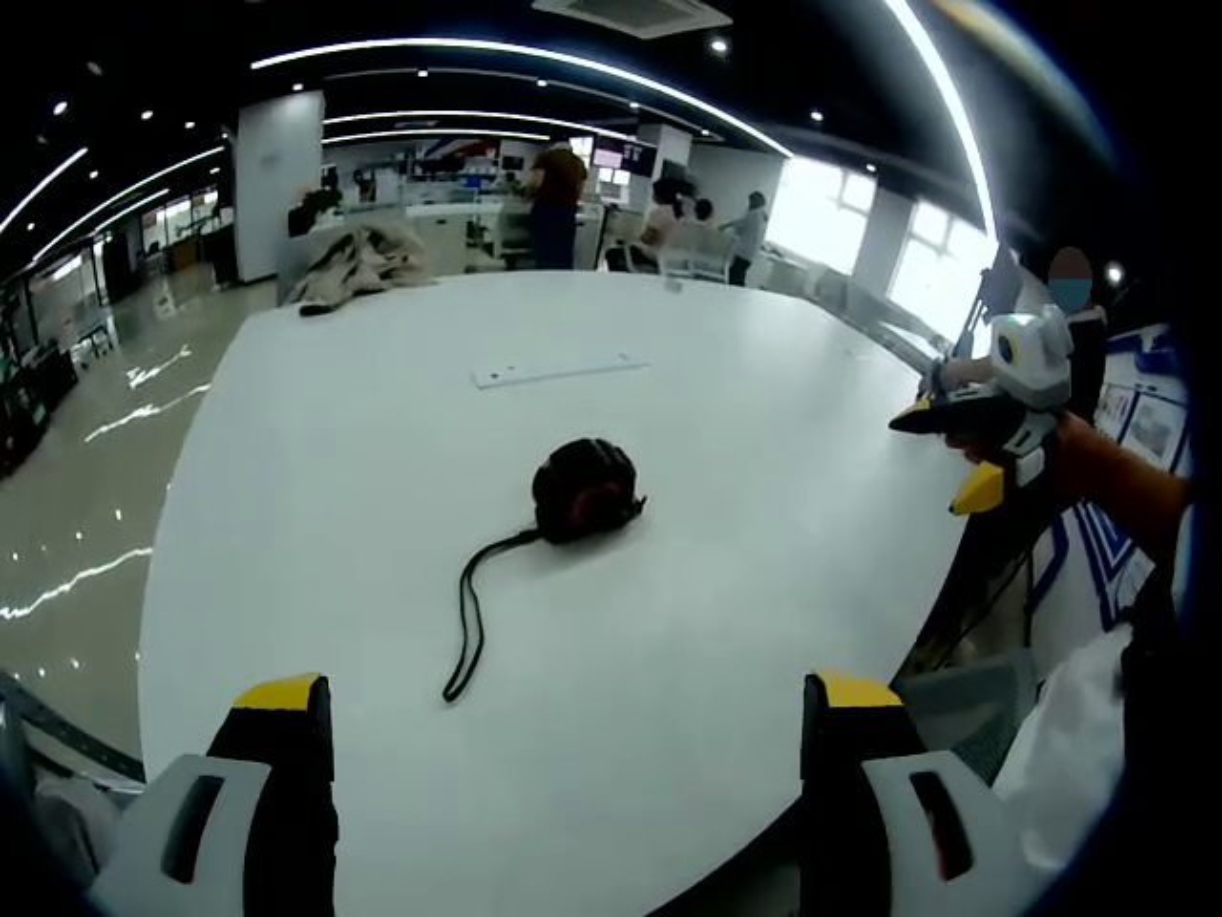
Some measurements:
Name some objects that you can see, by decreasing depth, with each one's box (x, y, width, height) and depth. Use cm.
white chair: [493, 203, 40, 57], 295.8 cm
white chair: [659, 222, 74, 61], 291.8 cm
beige cloth: [286, 225, 146, 86], 80.2 cm
black tape measure: [443, 439, 202, 264], 31.6 cm

